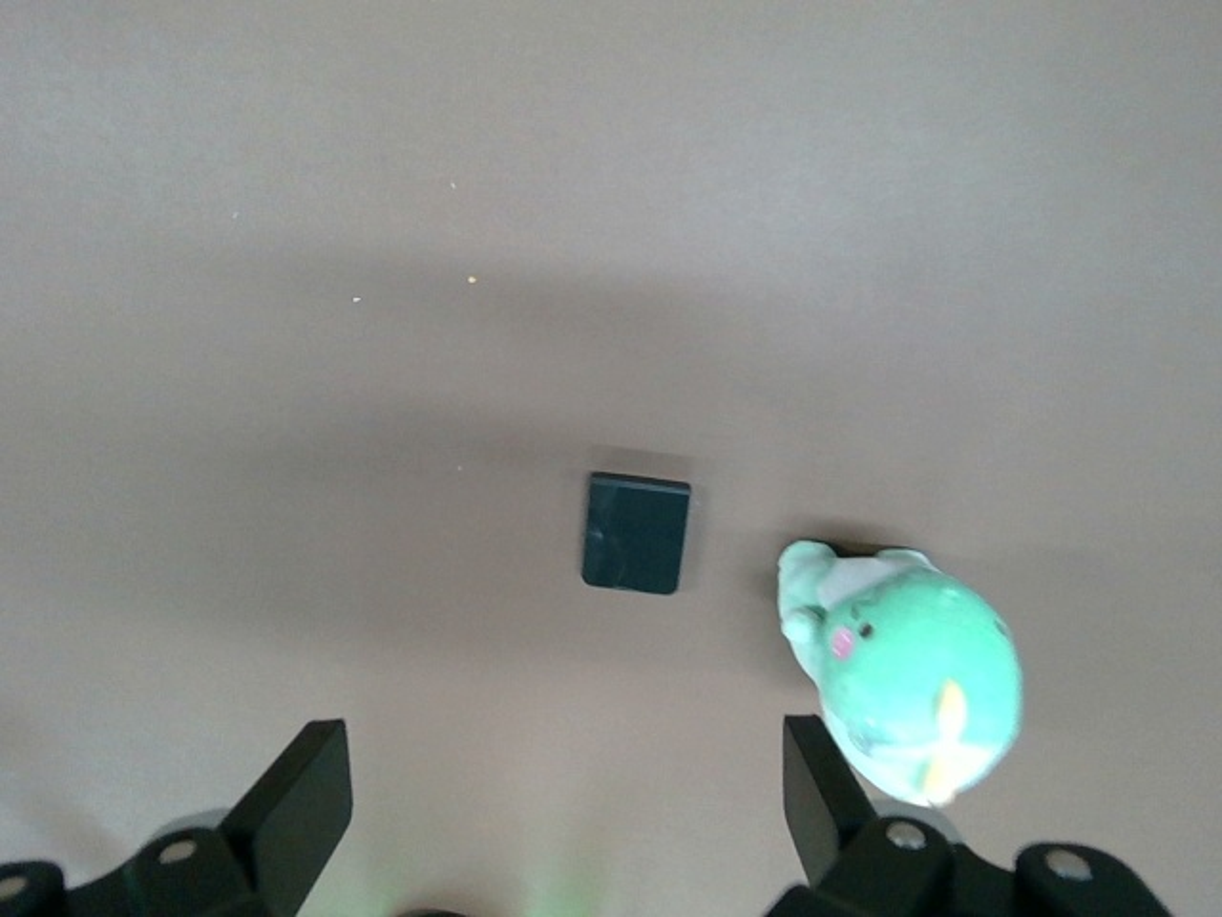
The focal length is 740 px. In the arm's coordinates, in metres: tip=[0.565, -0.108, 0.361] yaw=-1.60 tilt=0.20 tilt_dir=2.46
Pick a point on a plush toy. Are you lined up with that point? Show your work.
Plush toy: pixel (909, 660)
Spot straight below the gripper: (659, 405)
Offset right in the picture ≈ 0.134 m
Offset up in the picture ≈ -0.092 m
Picture right, in the arm's axes = (cos(yaw), sin(yaw)) = (cos(-1.60), sin(-1.60)) = (-0.029, -1.000)
Picture up, in the arm's axes = (-sin(yaw), cos(yaw)) = (1.000, -0.029)
Move = offset right * picture right + offset up * picture up = 0.134 * (-0.029, -1.000) + (-0.092) * (1.000, -0.029) = (-0.096, -0.131) m
Goal = tip + move = (0.565, -0.108) + (-0.096, -0.131) = (0.469, -0.239) m
Length of the move = sqrt((-0.096)^2 + (-0.131)^2) = 0.162 m
Lined up (within 0.02 m)? 0.162 >= 0.02, so no
